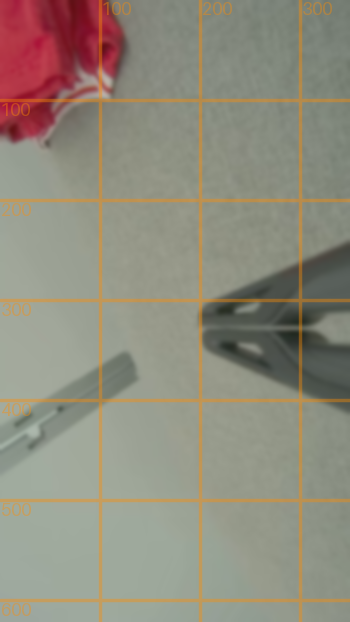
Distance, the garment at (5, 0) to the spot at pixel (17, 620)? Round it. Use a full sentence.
The actual distance between the garment at (5, 0) and the spot at pixel (17, 620) is close to 37 in.
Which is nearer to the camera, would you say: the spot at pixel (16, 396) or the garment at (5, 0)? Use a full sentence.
In the depth comparison of the spot at pixel (16, 396) and the garment at (5, 0), the closer one is the garment at (5, 0).
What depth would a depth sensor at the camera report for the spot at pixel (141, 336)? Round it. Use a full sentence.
From the lens, the spot at pixel (141, 336) is about 17 in away.
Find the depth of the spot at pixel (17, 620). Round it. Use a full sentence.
The camera is separated from the spot at pixel (17, 620) by 27 in.
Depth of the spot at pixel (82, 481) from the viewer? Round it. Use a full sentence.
The distance between the camera and the spot at pixel (82, 481) comes out to 31 in.
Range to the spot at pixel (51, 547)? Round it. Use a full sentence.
In this image, the depth of the spot at pixel (51, 547) is roughly 29 in.
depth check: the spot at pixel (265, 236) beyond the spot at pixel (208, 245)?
nope
